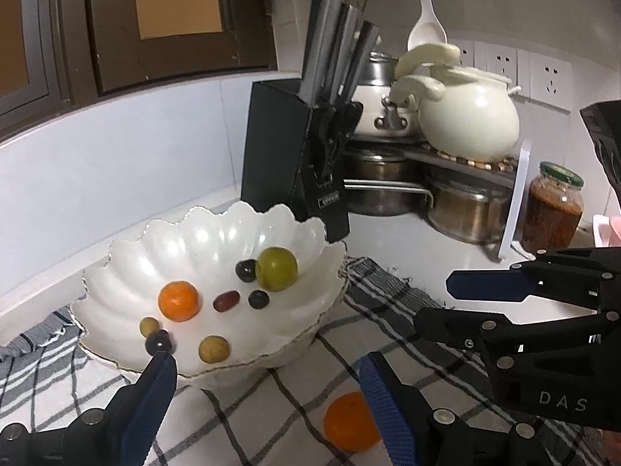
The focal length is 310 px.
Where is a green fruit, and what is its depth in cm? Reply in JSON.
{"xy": [275, 268], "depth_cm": 32.4}
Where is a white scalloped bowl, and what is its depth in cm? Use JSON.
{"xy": [201, 250], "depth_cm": 40.6}
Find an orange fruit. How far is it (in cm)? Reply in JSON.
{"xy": [350, 428], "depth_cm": 18.3}
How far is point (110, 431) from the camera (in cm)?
6.7
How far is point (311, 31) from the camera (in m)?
0.23
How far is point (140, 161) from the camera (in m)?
0.39
